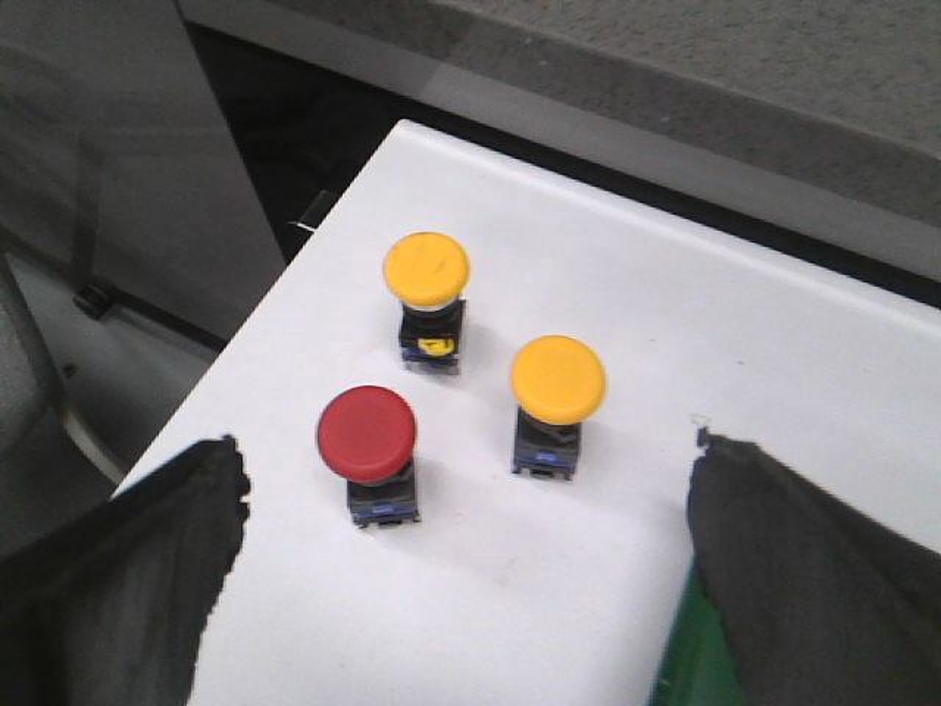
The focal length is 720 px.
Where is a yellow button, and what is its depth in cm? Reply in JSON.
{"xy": [556, 371], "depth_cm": 28.4}
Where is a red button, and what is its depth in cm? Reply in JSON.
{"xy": [368, 425], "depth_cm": 27.3}
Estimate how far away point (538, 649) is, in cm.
30.0
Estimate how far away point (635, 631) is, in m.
0.30
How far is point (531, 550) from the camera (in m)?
0.32
